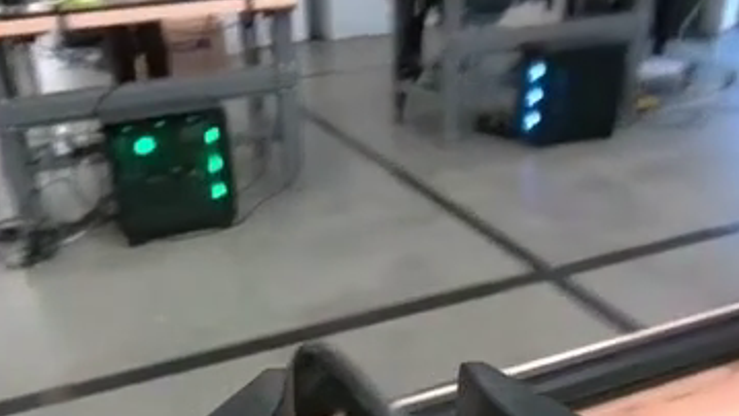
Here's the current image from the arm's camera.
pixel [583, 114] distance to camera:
3.48 m
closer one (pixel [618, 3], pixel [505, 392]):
pixel [505, 392]
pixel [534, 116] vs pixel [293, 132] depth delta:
0.53 m
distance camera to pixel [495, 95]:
3.79 m
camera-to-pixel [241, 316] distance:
2.04 m
